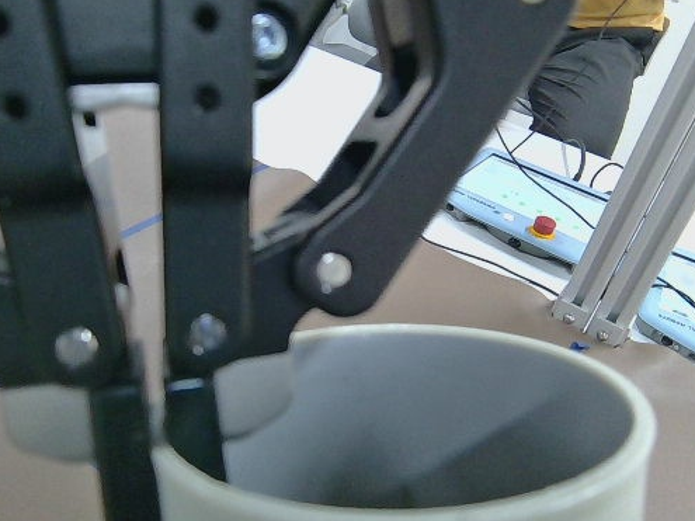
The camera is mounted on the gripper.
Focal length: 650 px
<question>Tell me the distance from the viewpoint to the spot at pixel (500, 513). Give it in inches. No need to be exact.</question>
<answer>3 inches</answer>
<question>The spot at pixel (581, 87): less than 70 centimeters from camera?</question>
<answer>no</answer>
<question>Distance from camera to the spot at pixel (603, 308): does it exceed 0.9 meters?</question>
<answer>no</answer>
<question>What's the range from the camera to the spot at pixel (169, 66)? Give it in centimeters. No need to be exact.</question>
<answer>8 centimeters</answer>
